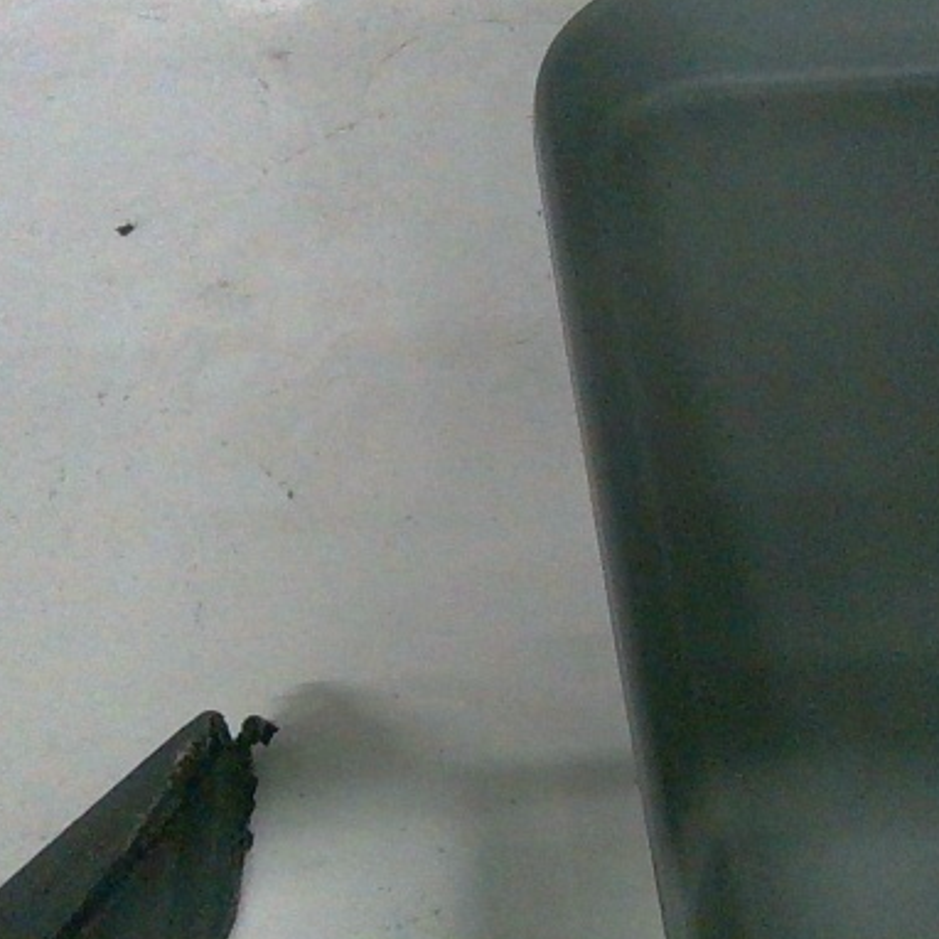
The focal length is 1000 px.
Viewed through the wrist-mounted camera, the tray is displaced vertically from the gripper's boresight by 3 centimeters up.
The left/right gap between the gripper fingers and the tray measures 5 centimeters right.
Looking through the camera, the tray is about 15 centimeters away.
